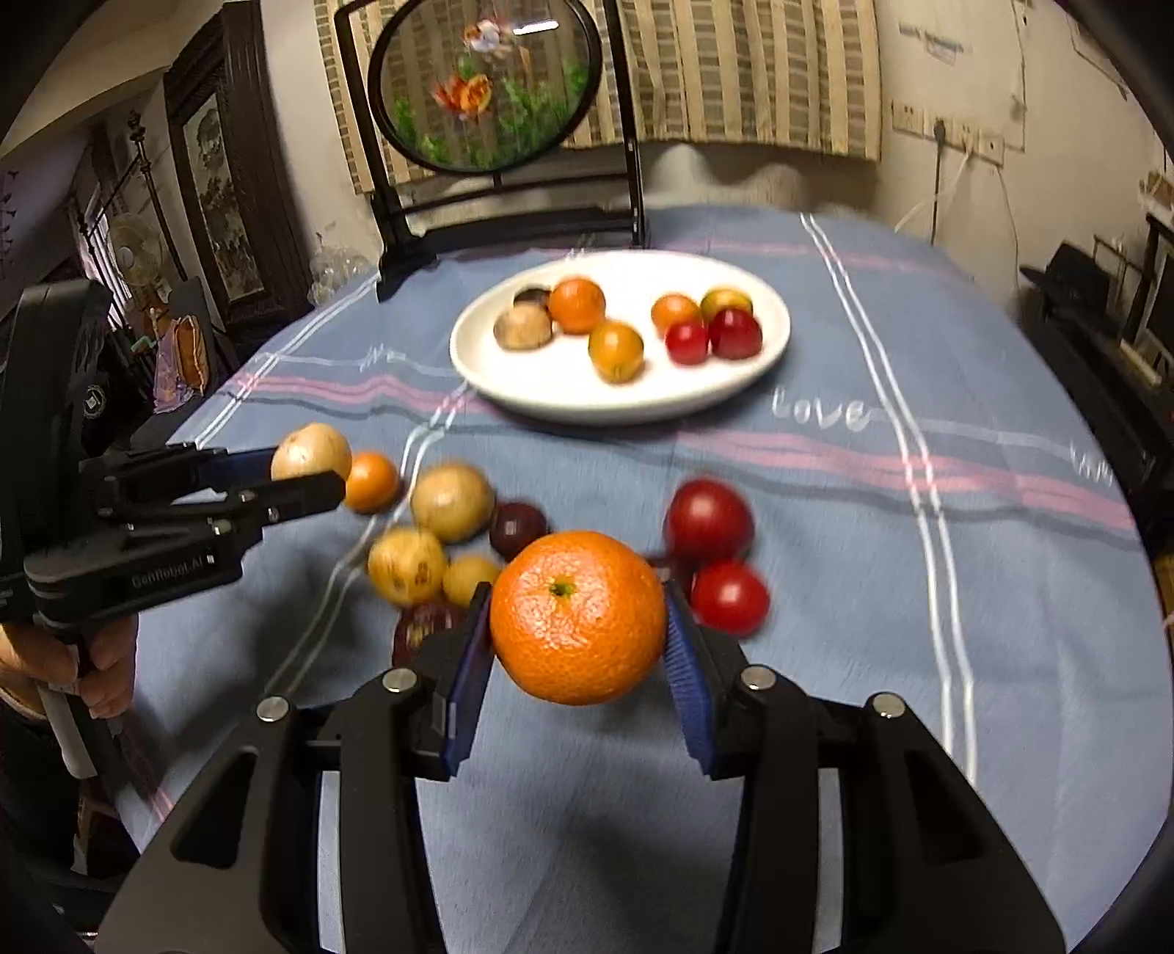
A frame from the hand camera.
- For a robot that picked up the red fruit near 731,601, which way would it carry it to reach the dark wrinkled fruit near 519,521, left or right in the frame?
A: right B: left
- B
- Taking the red fruit near 731,601 as the fixed target, in which direction, right or left, must the plate near 552,382 travel within the frame?
A: left B: right
- B
- To reach the plate near 552,382 in this image, which way should the big orange near 577,610 go vertically?
A: down B: up
- B
- Taking the red fruit near 731,601 as reference, does the tan round fruit near 405,561 lie to the right or left of it in the picture?
A: left B: right
- A
